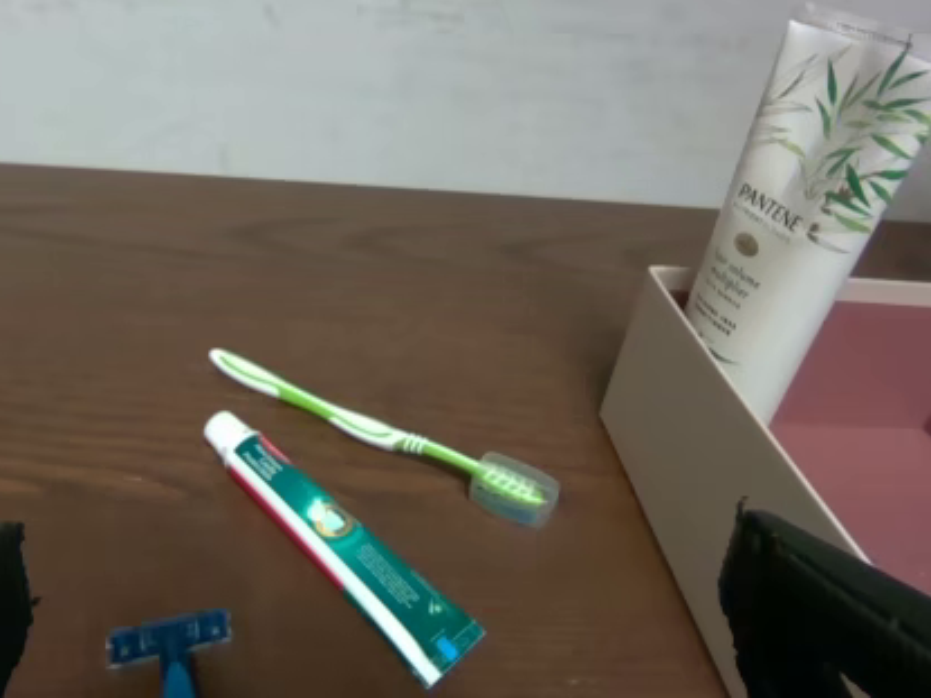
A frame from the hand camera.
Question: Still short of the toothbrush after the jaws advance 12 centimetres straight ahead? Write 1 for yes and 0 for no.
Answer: 1

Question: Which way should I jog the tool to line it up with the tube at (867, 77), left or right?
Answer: Right.

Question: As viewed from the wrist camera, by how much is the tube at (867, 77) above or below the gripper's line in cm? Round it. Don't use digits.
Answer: Three centimetres up.

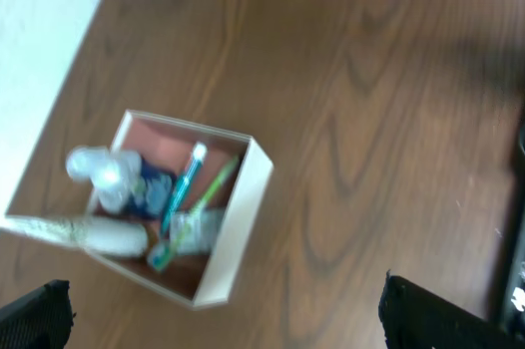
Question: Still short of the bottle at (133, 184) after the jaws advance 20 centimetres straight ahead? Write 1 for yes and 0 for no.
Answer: 1

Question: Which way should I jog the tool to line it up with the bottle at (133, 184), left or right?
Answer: Left.

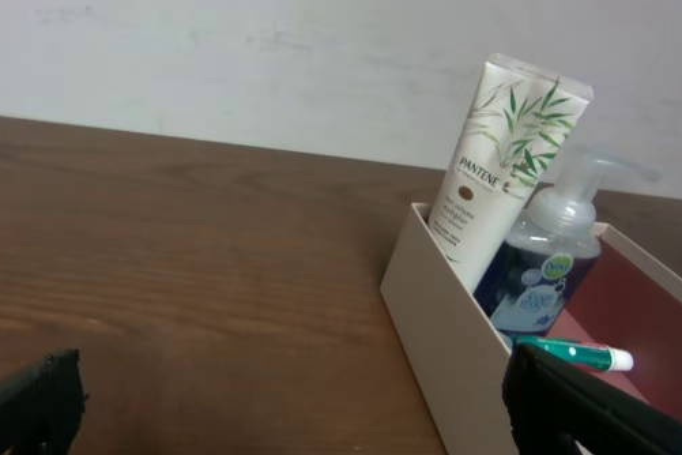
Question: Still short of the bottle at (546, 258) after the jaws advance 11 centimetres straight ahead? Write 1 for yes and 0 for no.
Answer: 1

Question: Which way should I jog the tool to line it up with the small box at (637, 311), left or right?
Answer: Right.

